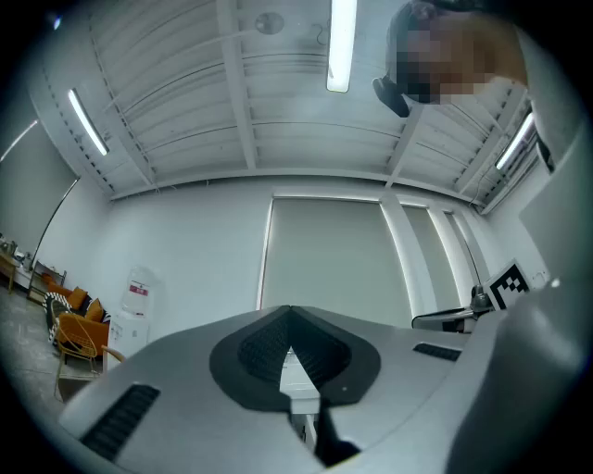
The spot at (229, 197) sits 5.4 feet from the camera.
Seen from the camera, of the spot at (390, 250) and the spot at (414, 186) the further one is the spot at (414, 186).
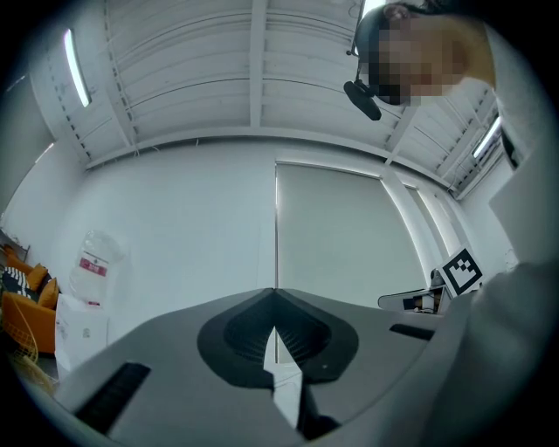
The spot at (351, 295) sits 2.5 feet from the camera.
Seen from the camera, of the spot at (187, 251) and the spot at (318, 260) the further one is the spot at (318, 260).
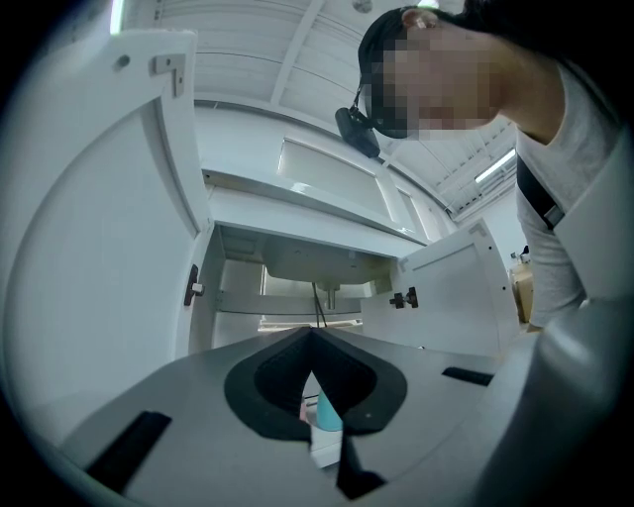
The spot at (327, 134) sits 6.0 feet from the camera.
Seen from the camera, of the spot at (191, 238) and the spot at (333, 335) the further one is the spot at (191, 238).
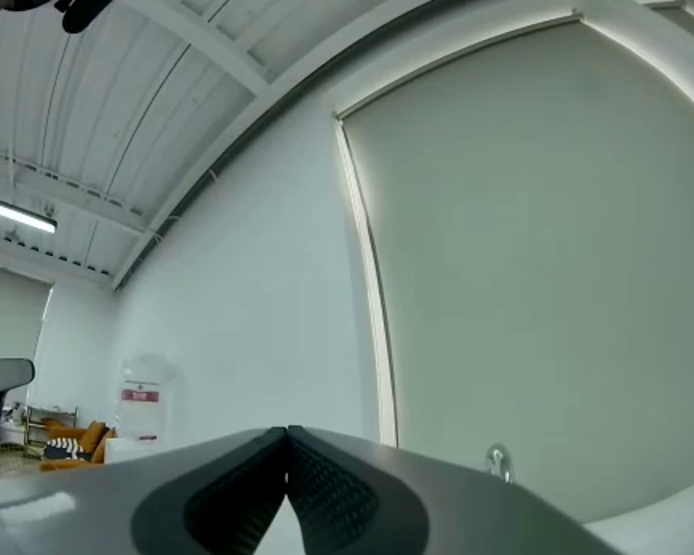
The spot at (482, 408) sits 1.8 feet from the camera.
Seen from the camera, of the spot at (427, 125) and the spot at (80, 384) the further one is the spot at (80, 384).
